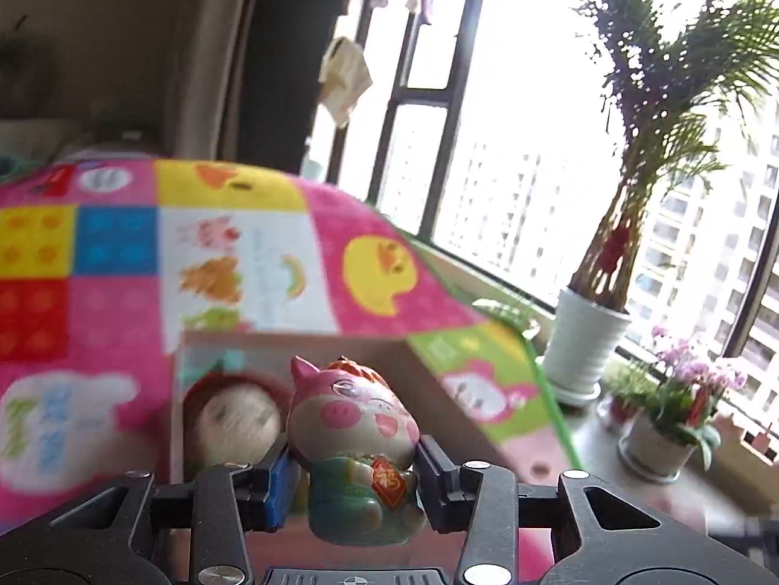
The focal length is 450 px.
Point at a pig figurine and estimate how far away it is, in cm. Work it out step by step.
Location: (350, 432)
Edges: (291, 453), (415, 446)
Span in pixels = sqrt((415 - 291)^2 + (453 - 446)^2) = 124 px
Physical span: about 3.6 cm
Distance = focal length * physical span / span in pixels = 450 * 3.6 / 124 = 13.1 cm
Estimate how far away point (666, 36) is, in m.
1.160
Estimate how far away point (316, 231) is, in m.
0.578
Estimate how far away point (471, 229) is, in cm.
269.2
